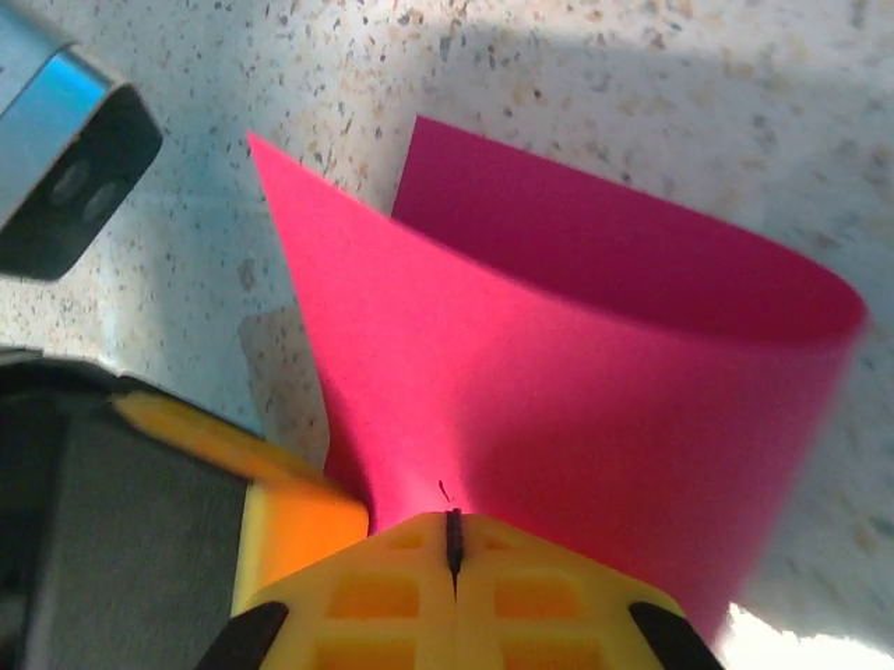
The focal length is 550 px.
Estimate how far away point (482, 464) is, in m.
0.109
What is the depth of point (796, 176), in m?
0.077
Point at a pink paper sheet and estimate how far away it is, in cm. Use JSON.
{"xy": [560, 352], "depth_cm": 9.6}
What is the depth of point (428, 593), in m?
0.066
